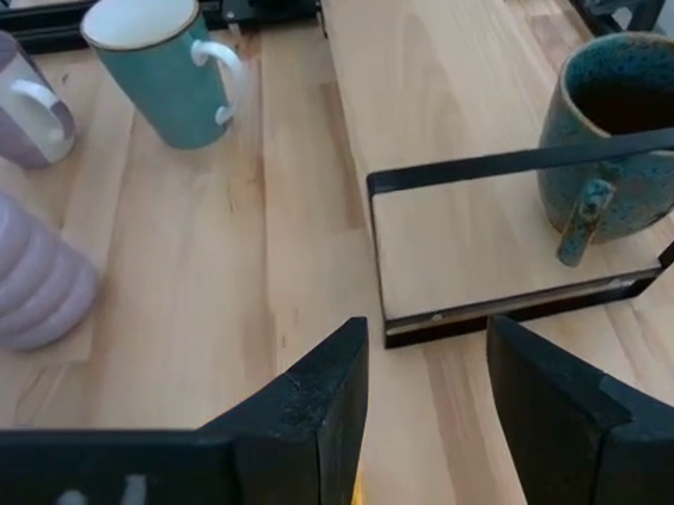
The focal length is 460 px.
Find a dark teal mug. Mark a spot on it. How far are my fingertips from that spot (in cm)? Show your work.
Where the fingertips would meet: pixel (435, 333), depth ≈ 10.9 cm
Dark teal mug: pixel (145, 34), depth ≈ 36.3 cm
Forward = object depth - fingertip depth = 36.3 - 10.9 = 25.4 cm
Right of the fingertips ≈ -20.7 cm
Down from the fingertips ≈ -19.6 cm
Straight-line distance = sqrt(forward^2 + right^2 + down^2) = sqrt(25.4^2 + (-20.7)^2 + (-19.6)^2) = 38.2 cm
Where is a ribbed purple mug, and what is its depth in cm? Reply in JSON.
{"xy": [20, 279], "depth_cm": 29.7}
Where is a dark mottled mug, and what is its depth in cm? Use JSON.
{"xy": [643, 83], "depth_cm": 28.5}
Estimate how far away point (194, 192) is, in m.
0.428
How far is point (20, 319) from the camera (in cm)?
31.1
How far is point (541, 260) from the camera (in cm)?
32.3
